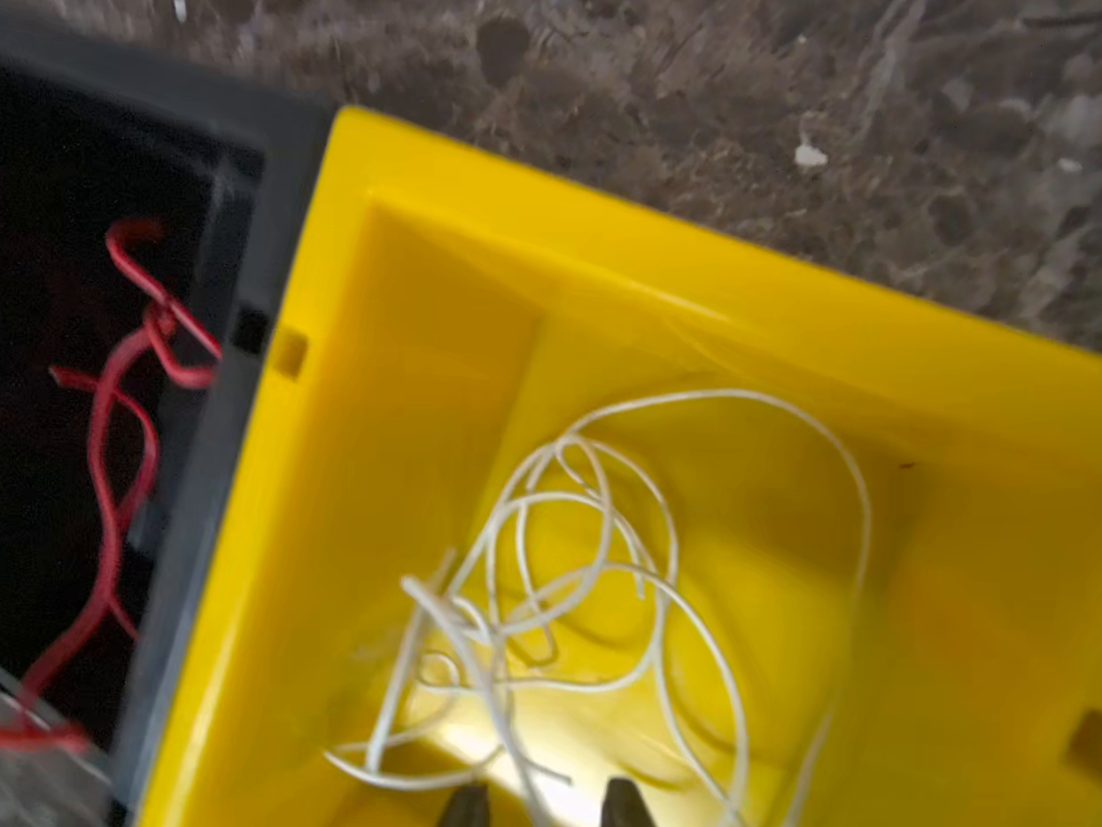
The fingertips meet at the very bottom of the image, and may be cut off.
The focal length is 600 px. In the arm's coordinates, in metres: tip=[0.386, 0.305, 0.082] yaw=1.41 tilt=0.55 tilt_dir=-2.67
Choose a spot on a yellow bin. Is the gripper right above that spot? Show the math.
Yellow bin: pixel (1087, 493)
Spot straight below the gripper: (631, 681)
Error right in the picture: about 0.066 m
Error up in the picture: about 0.050 m
Picture right, in the arm's axes = (cos(yaw), sin(yaw)) = (cos(1.41), sin(1.41)) = (0.160, 0.987)
Picture up, in the arm's axes = (-sin(yaw), cos(yaw)) = (-0.987, 0.160)
Move = error right * picture right + error up * picture up = 0.066 * (0.160, 0.987) + 0.050 * (-0.987, 0.160) = (-0.039, 0.073) m
Goal = tip + move = (0.386, 0.305) + (-0.039, 0.073) = (0.347, 0.378) m
Distance to move = sqrt((-0.039)^2 + 0.073^2) = 0.083 m
Lined up (within 0.02 m)? 0.083 >= 0.02, so no
